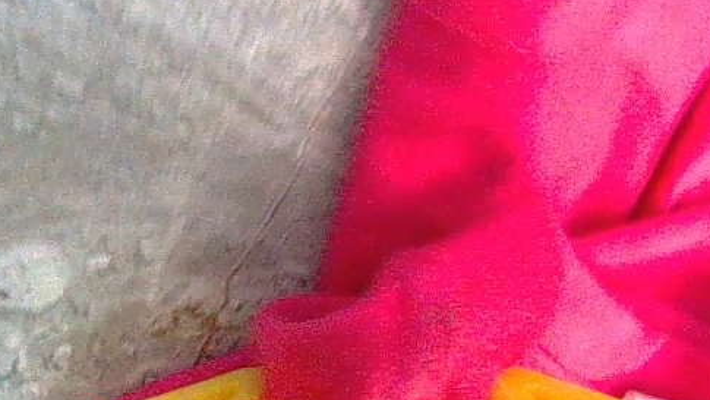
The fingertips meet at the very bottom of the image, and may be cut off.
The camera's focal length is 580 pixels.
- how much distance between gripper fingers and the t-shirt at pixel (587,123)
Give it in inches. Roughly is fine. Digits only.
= 2
